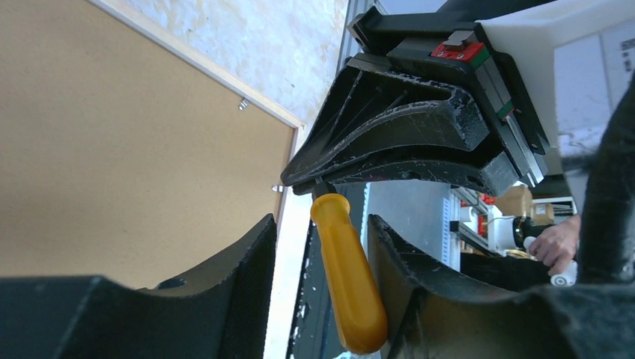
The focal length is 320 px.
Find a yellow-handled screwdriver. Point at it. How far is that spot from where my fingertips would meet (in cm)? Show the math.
Where the fingertips would meet: pixel (322, 221), depth ~ 14.9 cm
Yellow-handled screwdriver: pixel (358, 306), depth ~ 10.5 cm
Forward = object depth - fingertip depth = 10.5 - 14.9 = -4.4 cm
Right of the fingertips ~ 1.2 cm
Down from the fingertips ~ 2.2 cm
Distance = sqrt(forward**2 + right**2 + down**2) = sqrt((-4.4)**2 + 1.2**2 + 2.2**2) = 5.1 cm
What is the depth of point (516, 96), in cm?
11.4
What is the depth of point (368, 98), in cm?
17.2
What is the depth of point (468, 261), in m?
0.948
